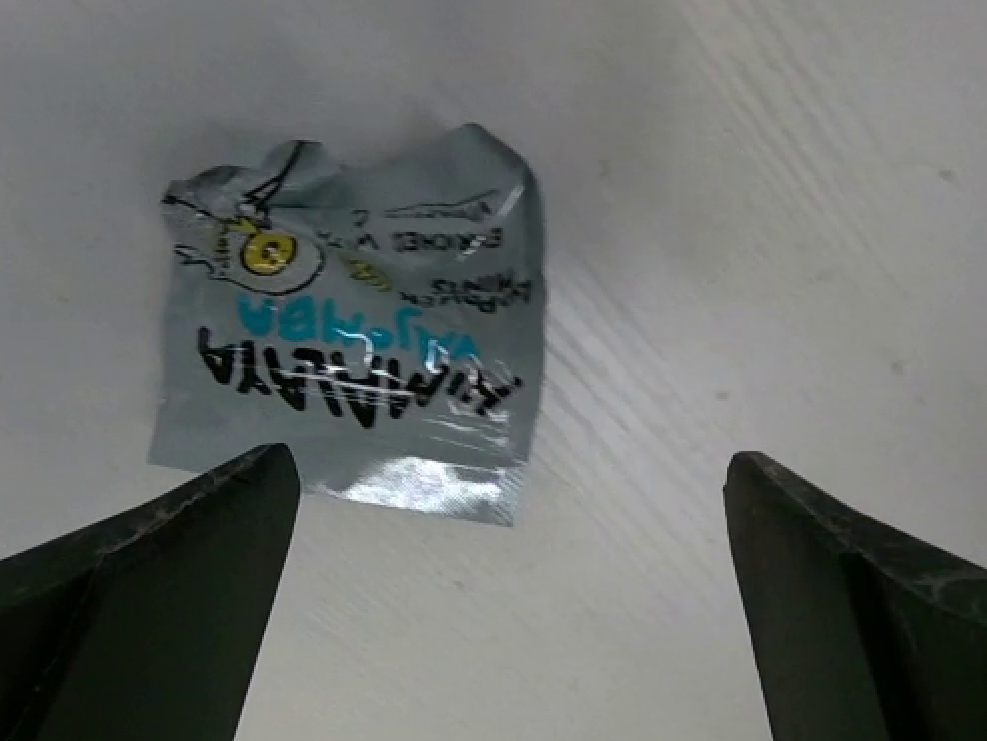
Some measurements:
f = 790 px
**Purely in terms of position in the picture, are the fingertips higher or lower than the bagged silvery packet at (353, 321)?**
lower

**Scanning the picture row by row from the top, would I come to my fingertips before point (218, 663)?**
yes

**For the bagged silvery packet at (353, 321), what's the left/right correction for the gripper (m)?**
left by 0.035 m

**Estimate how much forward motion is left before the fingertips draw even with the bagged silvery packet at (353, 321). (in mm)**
39 mm

